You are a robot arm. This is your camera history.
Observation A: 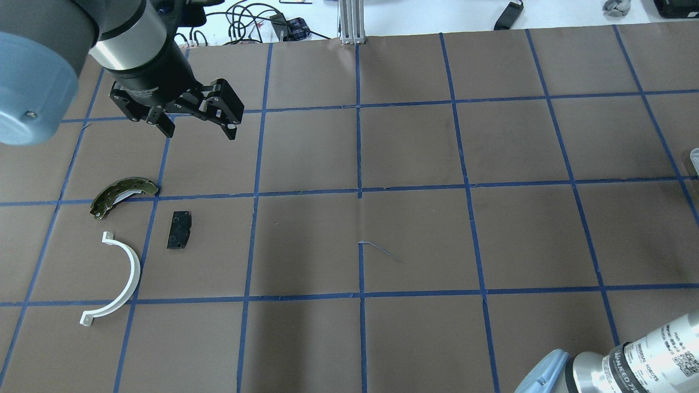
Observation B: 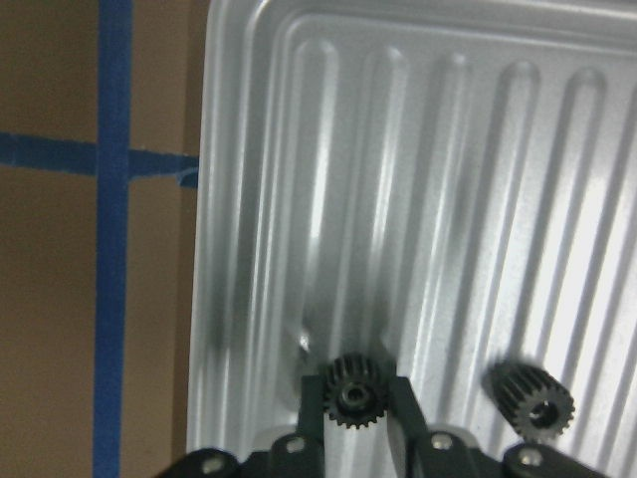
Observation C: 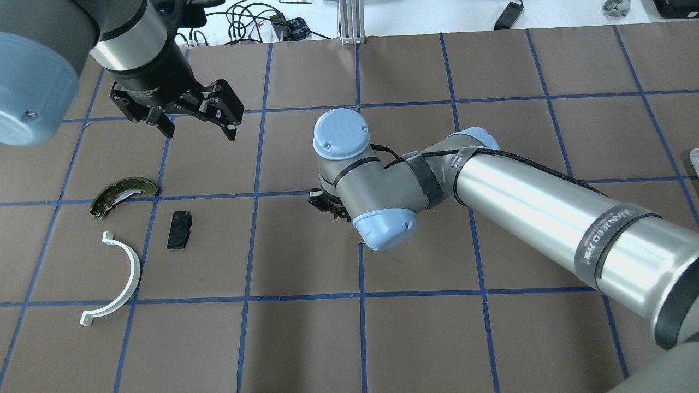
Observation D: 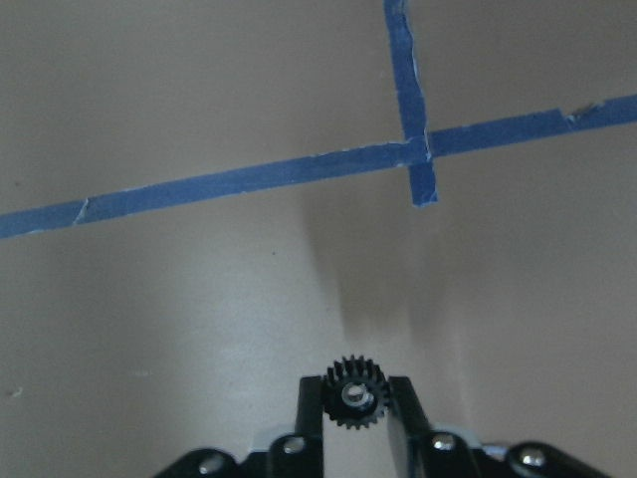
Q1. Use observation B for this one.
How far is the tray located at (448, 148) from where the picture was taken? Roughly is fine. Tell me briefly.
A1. 14cm from the camera.

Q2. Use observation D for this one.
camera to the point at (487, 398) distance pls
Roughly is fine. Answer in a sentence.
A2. I'd estimate 19cm.

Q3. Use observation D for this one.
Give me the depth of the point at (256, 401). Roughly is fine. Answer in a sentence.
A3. I'd estimate 20cm.

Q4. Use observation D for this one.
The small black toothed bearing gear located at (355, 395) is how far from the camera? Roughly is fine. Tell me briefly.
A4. Maybe 15cm.

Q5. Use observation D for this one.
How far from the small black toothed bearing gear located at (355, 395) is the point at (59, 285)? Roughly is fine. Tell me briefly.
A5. Around 14cm, point to point.

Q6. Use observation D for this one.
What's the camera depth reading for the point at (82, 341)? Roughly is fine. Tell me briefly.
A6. 20cm or so.

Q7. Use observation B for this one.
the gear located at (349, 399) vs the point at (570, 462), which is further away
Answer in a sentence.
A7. The gear located at (349, 399) sits farther back.

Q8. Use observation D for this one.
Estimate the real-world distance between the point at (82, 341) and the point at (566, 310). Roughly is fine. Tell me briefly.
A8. Just about 20cm.

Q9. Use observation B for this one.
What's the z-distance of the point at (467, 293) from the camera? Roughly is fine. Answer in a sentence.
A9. That's 15cm.

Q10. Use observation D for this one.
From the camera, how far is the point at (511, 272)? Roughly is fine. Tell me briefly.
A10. Estimated at 18cm.

